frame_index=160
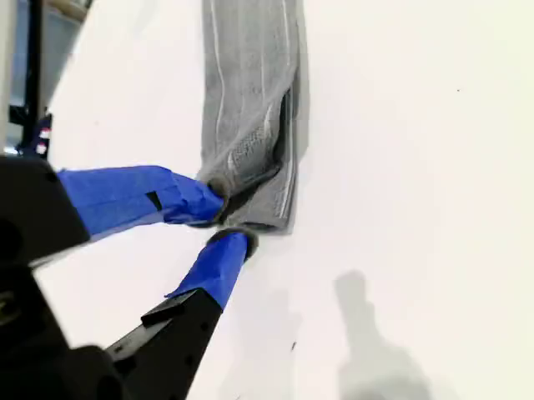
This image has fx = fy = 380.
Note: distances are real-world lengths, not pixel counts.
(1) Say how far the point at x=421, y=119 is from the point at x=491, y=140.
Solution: about 1.3 inches
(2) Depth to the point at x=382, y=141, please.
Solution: about 7.5 inches
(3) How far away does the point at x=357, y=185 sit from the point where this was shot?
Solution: about 7.7 inches
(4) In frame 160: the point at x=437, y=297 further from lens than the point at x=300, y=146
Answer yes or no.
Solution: no
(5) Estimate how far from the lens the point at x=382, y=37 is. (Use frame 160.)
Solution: about 8.0 inches
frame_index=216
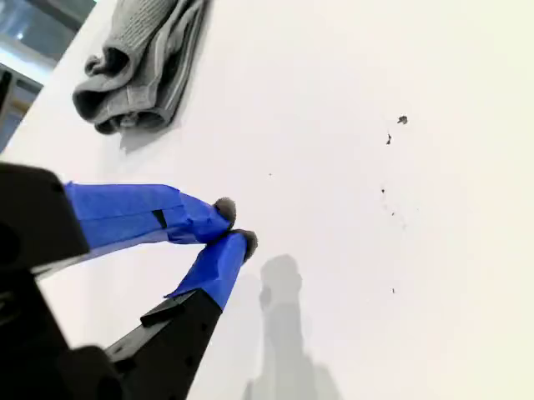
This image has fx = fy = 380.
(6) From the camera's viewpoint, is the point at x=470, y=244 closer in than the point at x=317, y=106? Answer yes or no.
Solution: yes
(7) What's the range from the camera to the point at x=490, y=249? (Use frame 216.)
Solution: about 4.3 inches
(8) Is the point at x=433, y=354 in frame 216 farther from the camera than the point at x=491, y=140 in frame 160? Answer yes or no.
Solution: no
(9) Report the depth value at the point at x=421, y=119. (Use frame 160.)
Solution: about 7.1 inches
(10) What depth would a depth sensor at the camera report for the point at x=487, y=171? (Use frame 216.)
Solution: about 4.6 inches
